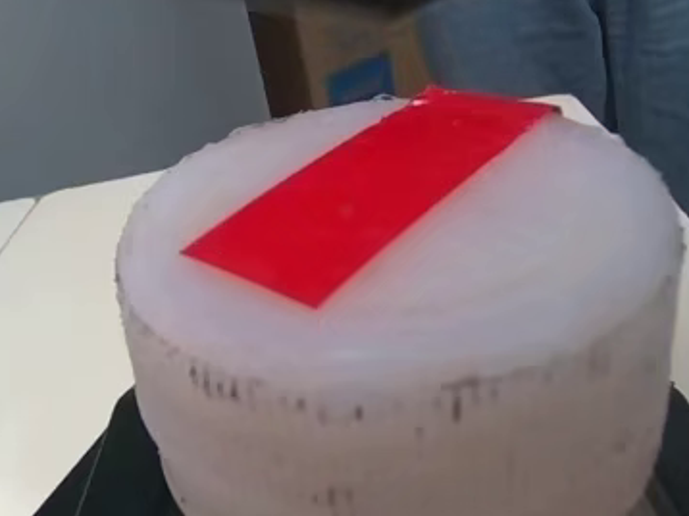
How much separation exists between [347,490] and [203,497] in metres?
0.013

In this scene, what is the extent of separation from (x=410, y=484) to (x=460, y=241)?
1.8cm

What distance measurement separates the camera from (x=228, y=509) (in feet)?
0.187

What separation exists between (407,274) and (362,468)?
0.047ft

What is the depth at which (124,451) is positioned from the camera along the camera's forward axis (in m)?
0.070

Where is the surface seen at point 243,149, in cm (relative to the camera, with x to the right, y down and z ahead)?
(-0.9, -1.0, 7.1)

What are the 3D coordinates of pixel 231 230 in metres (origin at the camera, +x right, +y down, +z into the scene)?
(-0.009, -0.002, 0.060)

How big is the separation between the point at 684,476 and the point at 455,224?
0.033 m

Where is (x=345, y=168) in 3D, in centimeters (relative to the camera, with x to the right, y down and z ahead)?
(0.0, -0.8, 6.6)

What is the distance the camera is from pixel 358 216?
0.060m

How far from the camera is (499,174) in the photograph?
63mm

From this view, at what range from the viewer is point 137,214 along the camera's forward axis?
66 millimetres

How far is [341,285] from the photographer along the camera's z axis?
55mm

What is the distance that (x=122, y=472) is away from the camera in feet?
0.224

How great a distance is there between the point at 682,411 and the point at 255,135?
0.050m

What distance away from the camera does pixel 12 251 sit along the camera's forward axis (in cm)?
51.7

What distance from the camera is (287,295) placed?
0.180 ft
